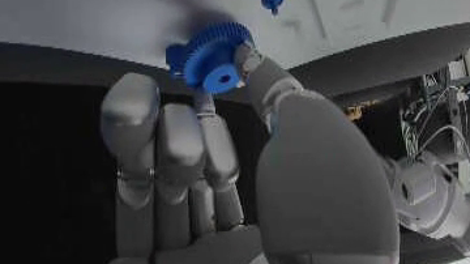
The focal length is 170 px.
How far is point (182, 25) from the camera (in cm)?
12.0
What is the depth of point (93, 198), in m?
0.368
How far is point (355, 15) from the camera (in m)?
0.118
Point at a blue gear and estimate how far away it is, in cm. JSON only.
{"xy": [206, 62], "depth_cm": 12.3}
